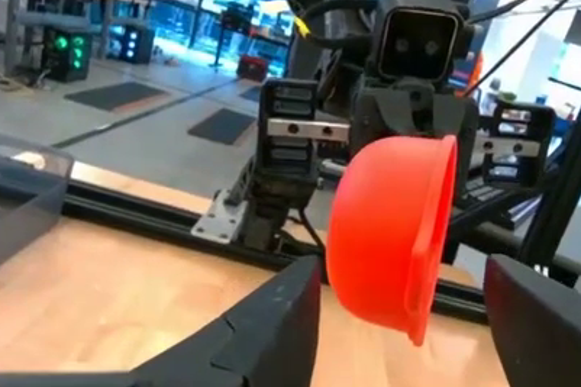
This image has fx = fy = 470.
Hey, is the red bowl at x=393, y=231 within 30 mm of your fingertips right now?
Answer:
Yes.
